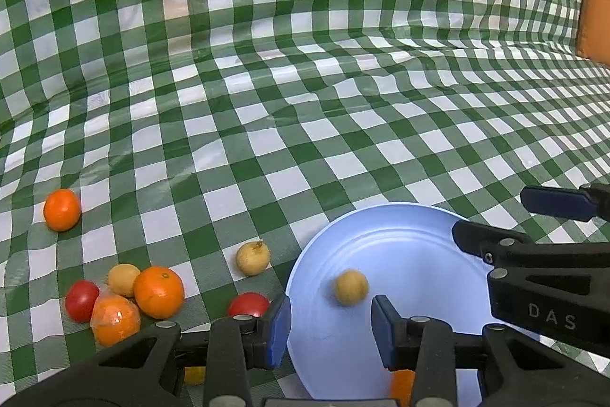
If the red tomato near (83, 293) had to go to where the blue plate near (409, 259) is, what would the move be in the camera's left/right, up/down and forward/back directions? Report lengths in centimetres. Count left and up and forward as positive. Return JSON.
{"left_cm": -25.0, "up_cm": 2.1, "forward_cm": 8.0}

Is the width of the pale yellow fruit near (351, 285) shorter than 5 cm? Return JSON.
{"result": true}

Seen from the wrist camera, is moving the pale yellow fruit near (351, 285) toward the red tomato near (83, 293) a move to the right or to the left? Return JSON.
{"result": "left"}

